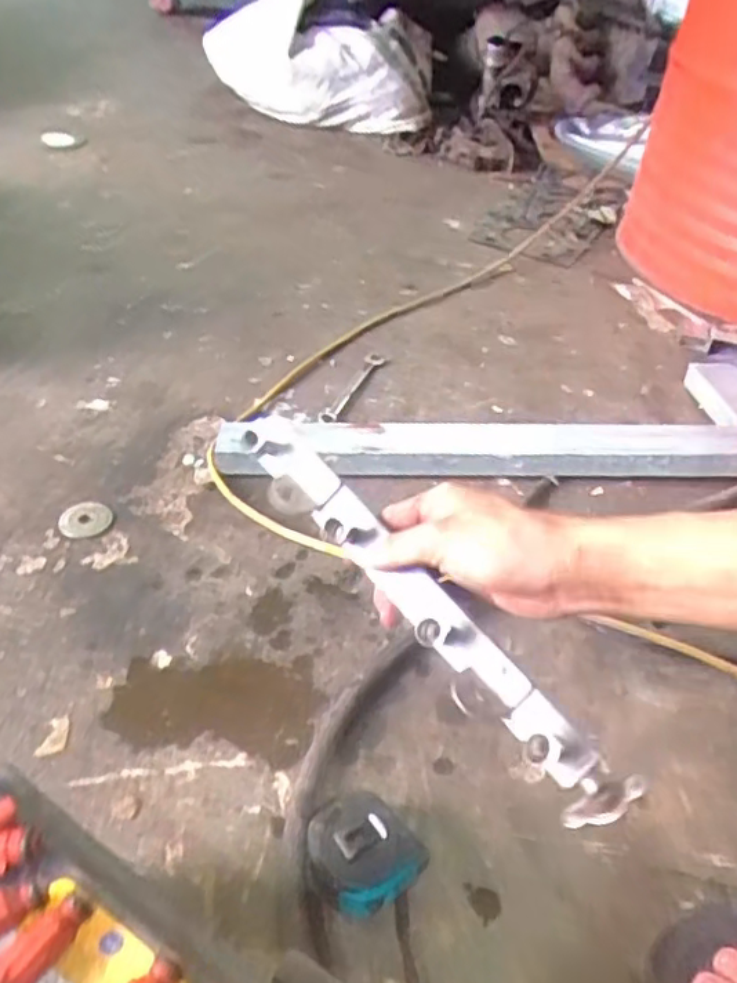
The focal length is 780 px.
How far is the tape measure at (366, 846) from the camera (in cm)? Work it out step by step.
Edges: (320, 809), (397, 897)
Real span across the view ≈ 7.8 cm
Span in the image = √((397 - 320)² + (897 - 809)²) = 117 px
Depth = focal length · real span / span in the image = 780 · 7.8 / 117 = 52.0 cm
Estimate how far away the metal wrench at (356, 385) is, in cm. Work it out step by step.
Edges: (380, 356), (326, 422)
Real span across the view ≈ 10.8 cm
Span in the image = √((380 - 326)² + (422 - 356)²) = 85 px
Depth = focal length · real span / span in the image = 780 · 10.8 / 85 = 99.1 cm
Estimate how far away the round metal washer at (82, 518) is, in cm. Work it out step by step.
Edges: (57, 526), (114, 516)
Real span across the view ≈ 5.8 cm
Span in the image = √((114 - 57)² + (526 - 516)²) = 58 px
Depth = focal length · real span / span in the image = 780 · 5.8 / 58 = 78.0 cm
